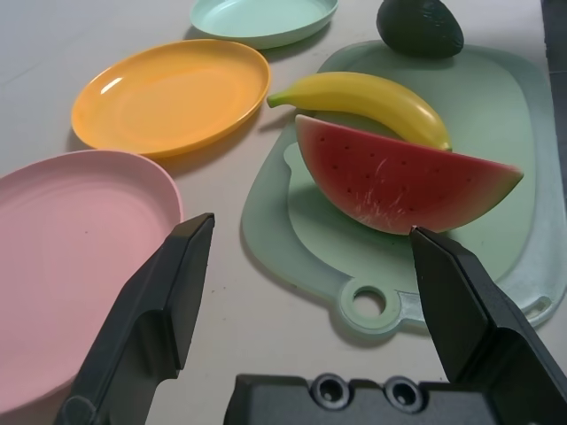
To tow the avocado toward the nearer side edge of the picture, do you pull it right? yes
If a cord tied at the lens exactly reached the watermelon, would it be too short for the avocado? yes
Sweeping a ruler's edge top-to-bottom across the picture, which object does it meet first, the watermelon or the avocado? the avocado
A vertical line starts at the photo's centre and slides sideways. To reach a side edge without ever crossing the watermelon, which way should it slide, right or left? left
If the rule is 'grab the avocado unless it is closer to the camera than the watermelon', should the avocado be grabbed? yes
